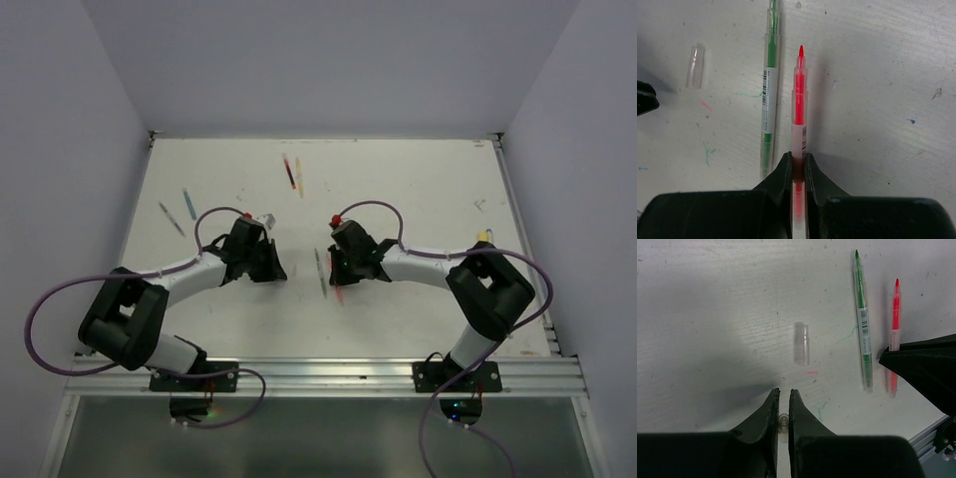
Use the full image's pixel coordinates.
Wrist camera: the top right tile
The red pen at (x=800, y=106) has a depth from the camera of 11.9 cm.
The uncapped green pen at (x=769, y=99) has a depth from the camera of 13.6 cm.
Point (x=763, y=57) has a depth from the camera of 13.6 cm.
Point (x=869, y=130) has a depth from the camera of 13.0 cm.
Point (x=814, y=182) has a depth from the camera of 9.1 cm.
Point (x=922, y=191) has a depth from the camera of 13.2 cm.
